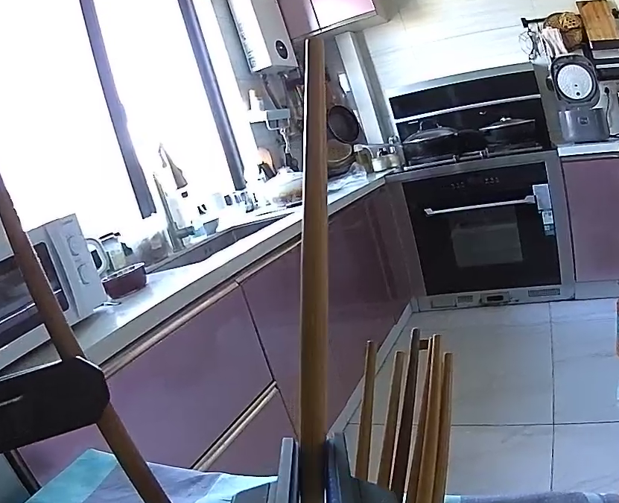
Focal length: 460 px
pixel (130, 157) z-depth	1877 millimetres
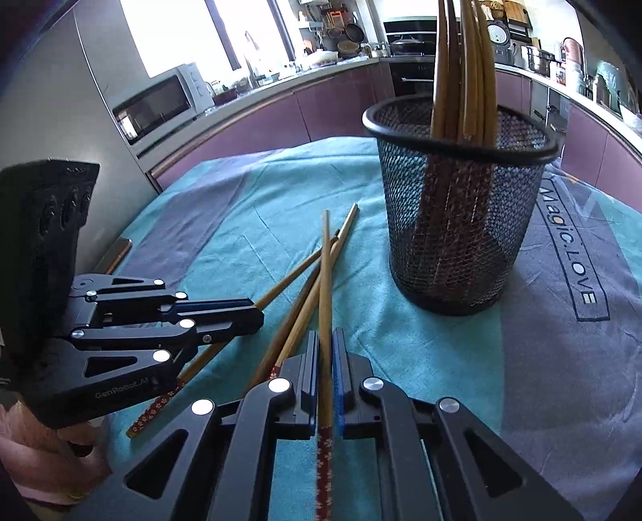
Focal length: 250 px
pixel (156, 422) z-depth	121 millimetres
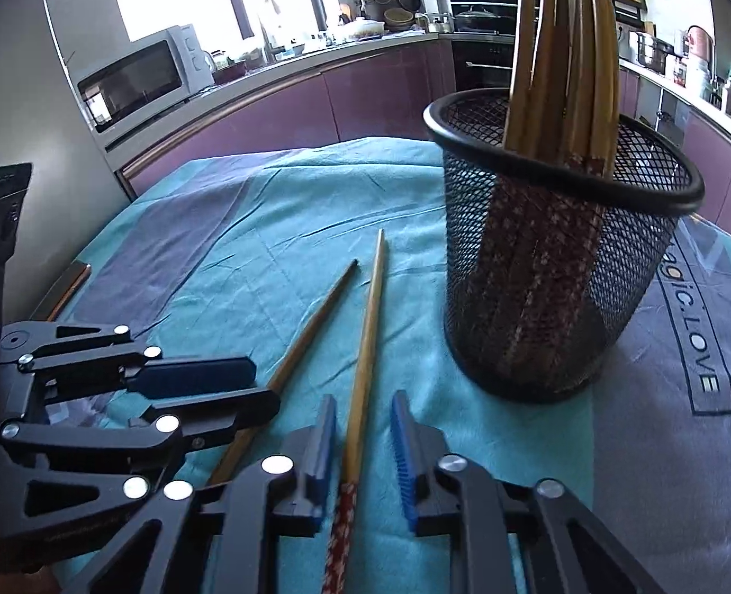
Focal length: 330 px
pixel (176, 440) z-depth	76 millimetres
